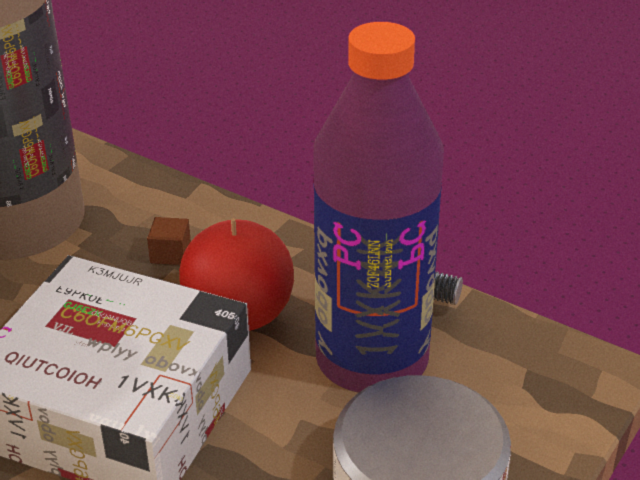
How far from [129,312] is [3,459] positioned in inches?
3.83

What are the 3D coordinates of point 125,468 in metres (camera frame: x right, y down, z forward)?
(-0.093, 0.109, 0.563)

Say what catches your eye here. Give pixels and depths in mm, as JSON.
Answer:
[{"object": "bottle", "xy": [376, 217], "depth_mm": 559}]

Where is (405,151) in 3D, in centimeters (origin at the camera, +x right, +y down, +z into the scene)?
(4.0, -4.1, 54.7)

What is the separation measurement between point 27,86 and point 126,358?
0.179m

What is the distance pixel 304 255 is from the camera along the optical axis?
726 mm

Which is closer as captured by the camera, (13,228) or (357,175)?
(357,175)

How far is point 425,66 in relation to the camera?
9.077ft

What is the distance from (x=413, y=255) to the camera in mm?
580

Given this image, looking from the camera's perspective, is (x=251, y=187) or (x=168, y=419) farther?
(x=251, y=187)

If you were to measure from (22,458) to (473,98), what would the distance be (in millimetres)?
2162

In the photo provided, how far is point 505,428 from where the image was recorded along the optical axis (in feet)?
1.870

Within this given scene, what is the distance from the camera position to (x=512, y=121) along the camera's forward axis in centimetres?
257.9

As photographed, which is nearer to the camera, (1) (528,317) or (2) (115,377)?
(2) (115,377)

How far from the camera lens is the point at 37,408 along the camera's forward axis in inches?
22.13

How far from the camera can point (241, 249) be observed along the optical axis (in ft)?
2.096

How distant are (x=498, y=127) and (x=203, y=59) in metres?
0.728

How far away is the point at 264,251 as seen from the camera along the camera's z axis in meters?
0.642
